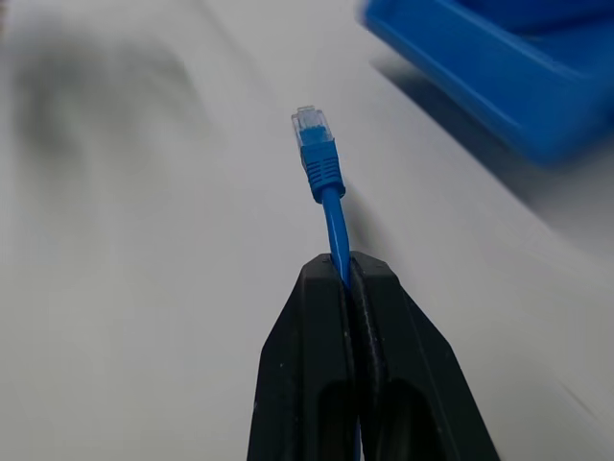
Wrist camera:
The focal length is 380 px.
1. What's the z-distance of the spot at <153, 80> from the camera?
Somewhere near 23.8 cm.
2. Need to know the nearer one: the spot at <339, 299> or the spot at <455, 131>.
The spot at <339, 299>.
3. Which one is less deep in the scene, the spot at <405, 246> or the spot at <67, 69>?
The spot at <405, 246>, I think.
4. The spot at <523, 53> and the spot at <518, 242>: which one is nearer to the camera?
The spot at <523, 53> is the nearer one.
